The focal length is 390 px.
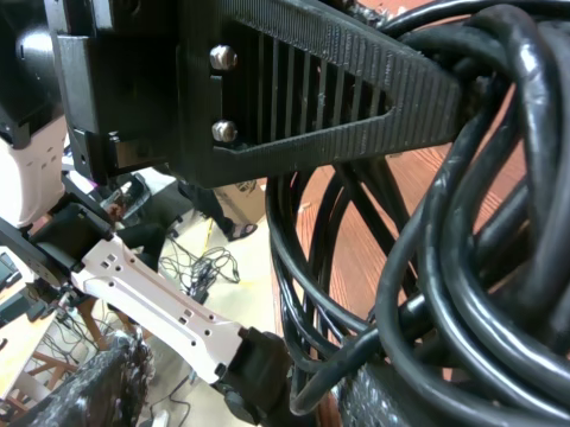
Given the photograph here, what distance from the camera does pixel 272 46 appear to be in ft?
0.336

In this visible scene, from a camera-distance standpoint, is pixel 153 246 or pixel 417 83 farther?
pixel 153 246

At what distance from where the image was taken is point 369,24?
0.335 feet

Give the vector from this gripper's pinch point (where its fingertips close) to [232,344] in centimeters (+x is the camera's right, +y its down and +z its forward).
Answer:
(-4.9, 10.9, 32.3)

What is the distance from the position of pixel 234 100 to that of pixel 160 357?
2.533 metres

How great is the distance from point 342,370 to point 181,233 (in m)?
3.902

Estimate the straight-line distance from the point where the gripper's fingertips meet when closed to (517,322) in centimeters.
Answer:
5.7

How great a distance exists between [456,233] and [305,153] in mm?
45

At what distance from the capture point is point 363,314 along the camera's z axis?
23.66 inches

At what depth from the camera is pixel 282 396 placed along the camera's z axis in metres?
0.433

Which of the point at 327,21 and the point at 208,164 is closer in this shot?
the point at 327,21

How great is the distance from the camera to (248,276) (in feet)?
8.256

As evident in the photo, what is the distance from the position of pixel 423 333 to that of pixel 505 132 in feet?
0.139

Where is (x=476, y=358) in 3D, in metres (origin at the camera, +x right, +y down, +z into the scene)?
(0.030, 0.023, 0.064)

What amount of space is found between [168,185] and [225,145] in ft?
12.638

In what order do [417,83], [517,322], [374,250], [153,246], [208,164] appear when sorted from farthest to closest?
[153,246], [374,250], [208,164], [417,83], [517,322]

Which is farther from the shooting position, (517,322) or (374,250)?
(374,250)

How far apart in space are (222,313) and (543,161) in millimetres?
2415

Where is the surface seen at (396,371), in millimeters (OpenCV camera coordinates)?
(21, 30, 74)

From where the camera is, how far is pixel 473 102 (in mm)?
88

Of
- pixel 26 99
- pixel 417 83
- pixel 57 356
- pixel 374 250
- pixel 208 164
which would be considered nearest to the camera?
pixel 417 83

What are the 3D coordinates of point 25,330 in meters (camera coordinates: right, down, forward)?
(-1.098, 0.497, 1.528)

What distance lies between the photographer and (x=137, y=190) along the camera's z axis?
3.619 m

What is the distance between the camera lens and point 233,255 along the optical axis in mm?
2890

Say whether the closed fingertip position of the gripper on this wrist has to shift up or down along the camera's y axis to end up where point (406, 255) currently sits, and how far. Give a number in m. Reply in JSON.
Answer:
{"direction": "up", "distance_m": 0.025}

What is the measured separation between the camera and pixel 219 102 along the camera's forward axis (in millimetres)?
109

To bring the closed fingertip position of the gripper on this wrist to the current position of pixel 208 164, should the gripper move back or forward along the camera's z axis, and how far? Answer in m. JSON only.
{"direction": "forward", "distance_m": 0.024}
